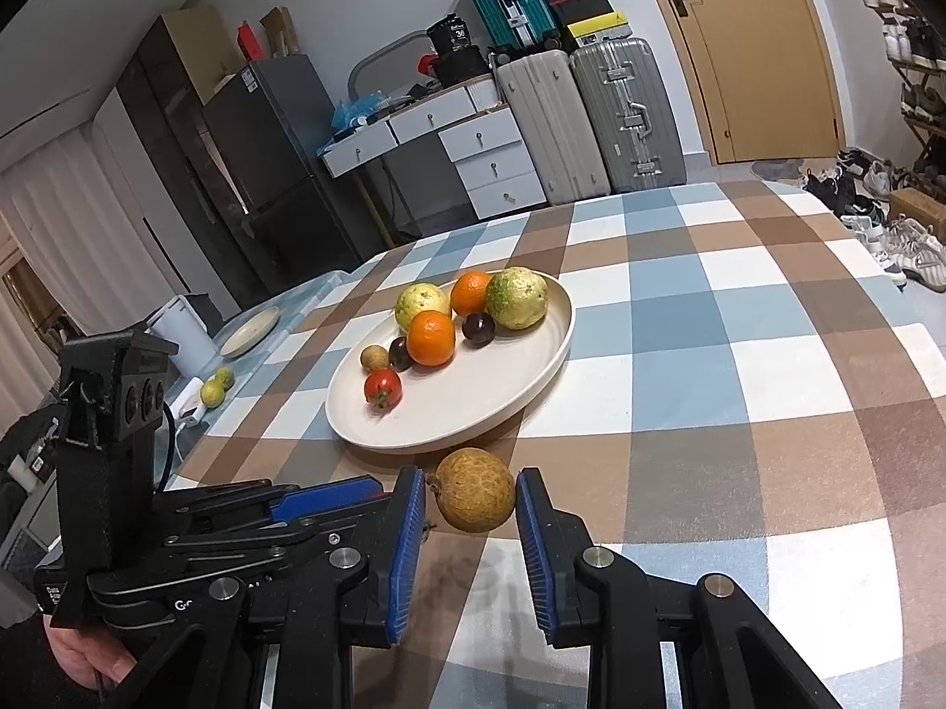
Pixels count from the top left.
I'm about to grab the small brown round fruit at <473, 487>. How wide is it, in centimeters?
2.4 cm
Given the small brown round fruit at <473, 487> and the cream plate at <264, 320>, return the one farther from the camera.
The cream plate, it's more distant.
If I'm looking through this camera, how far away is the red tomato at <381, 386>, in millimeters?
283 mm.
